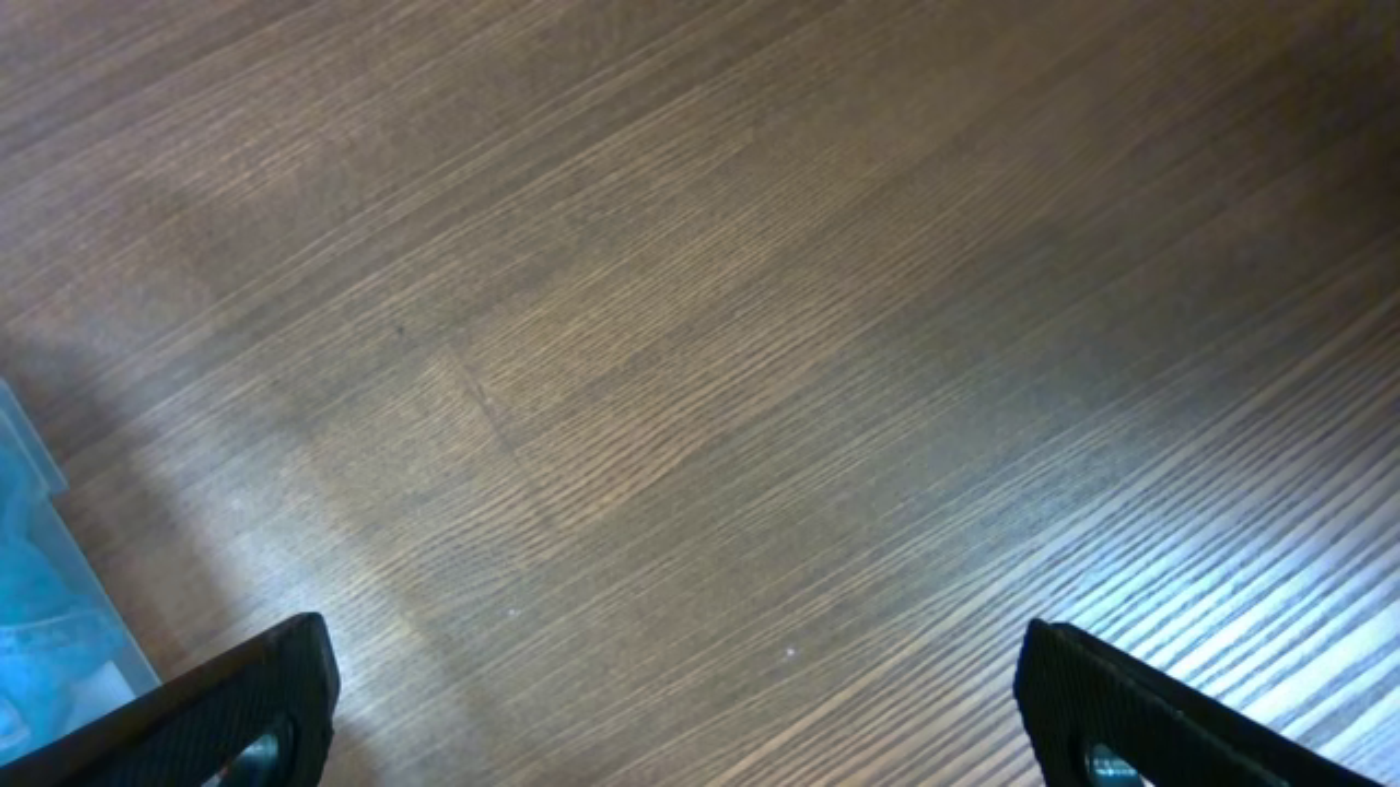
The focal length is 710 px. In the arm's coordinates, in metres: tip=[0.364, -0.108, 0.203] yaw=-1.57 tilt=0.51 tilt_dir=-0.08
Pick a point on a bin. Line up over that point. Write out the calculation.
Bin: pixel (33, 591)
Spot straight below the gripper: (674, 512)
Error right in the image ≈ -0.243 m
Error up in the image ≈ -0.028 m
Image right, in the arm's axes = (cos(yaw), sin(yaw)) = (cos(-1.57), sin(-1.57)) = (0.001, -1.000)
Image up, in the arm's axes = (-sin(yaw), cos(yaw)) = (1.000, 0.001)
Move = error right × image right + error up × image up = -0.243 × (0.001, -1.000) + (-0.028) × (1.000, 0.001) = (-0.028, 0.243) m
New position = tip + move = (0.364, -0.108) + (-0.028, 0.243) = (0.336, 0.135) m
Length of the move = √((-0.028)² + 0.243²) = 0.245 m
Lined up already (within 0.02 m)? 0.245 ≥ 0.02, so no
